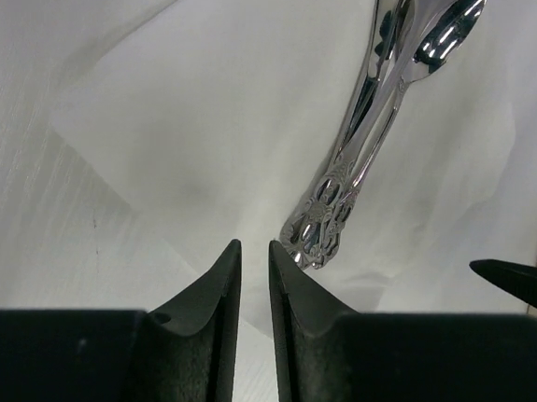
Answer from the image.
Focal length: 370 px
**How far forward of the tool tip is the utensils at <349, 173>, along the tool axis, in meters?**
Around 0.059 m to go.

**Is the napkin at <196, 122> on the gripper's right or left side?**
Left for the napkin at <196, 122>.

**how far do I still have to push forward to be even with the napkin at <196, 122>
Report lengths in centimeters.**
The napkin at <196, 122> is 4.6 cm ahead.

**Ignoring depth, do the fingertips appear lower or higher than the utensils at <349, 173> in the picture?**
In the picture, the fingertips appear lower than the utensils at <349, 173>.

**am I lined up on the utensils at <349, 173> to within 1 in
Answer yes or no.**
no

